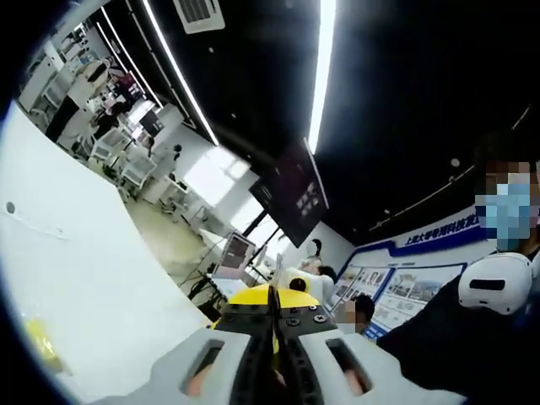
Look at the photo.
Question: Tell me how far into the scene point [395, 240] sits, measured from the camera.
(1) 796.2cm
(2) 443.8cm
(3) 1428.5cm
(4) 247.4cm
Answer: (4) 247.4cm

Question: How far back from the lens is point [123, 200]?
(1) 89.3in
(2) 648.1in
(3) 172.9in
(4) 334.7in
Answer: (1) 89.3in

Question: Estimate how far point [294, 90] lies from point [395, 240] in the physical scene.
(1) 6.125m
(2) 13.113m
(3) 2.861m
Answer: (3) 2.861m

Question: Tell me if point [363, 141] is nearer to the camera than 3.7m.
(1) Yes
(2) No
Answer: (1) Yes

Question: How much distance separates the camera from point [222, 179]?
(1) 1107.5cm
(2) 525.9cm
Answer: (2) 525.9cm

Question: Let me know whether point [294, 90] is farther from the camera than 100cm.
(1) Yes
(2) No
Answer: (1) Yes

